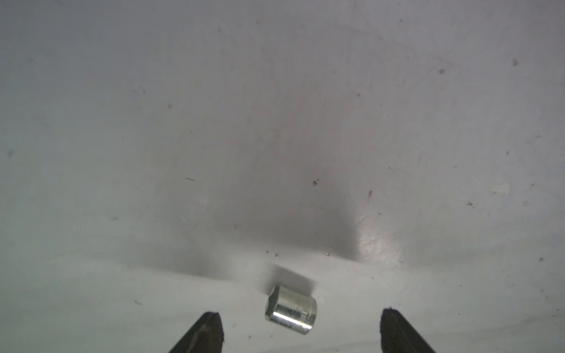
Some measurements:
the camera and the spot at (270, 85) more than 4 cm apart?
Yes
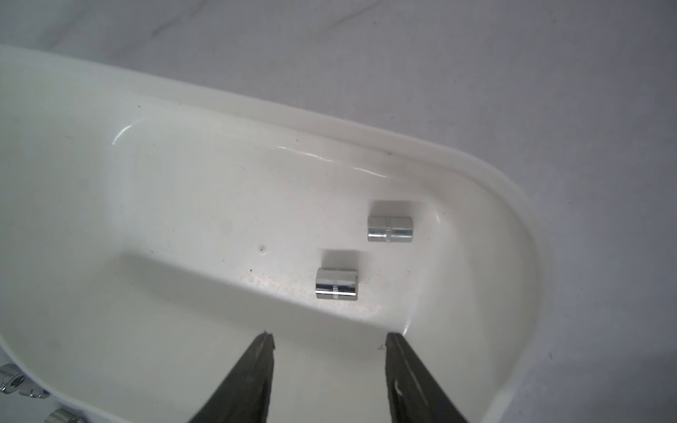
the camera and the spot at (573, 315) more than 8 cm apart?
Yes
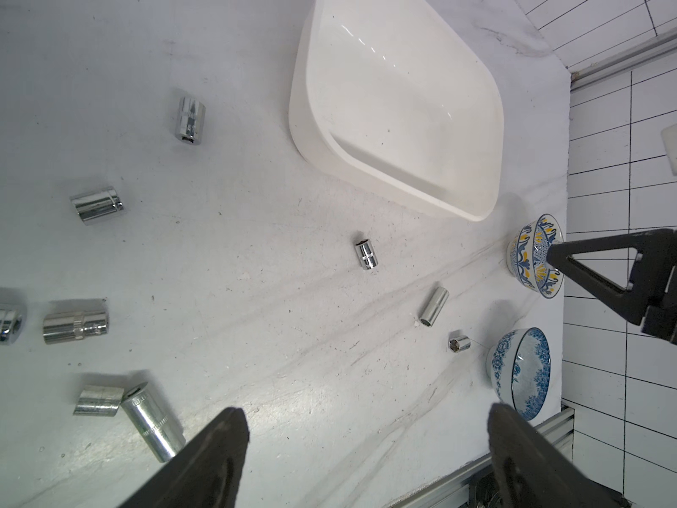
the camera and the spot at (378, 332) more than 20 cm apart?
Yes
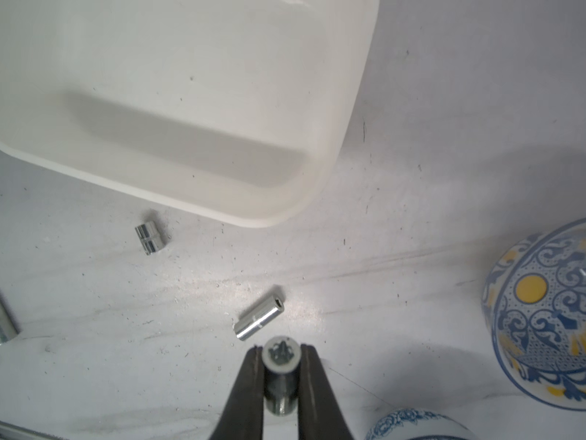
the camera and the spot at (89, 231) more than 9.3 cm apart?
Yes
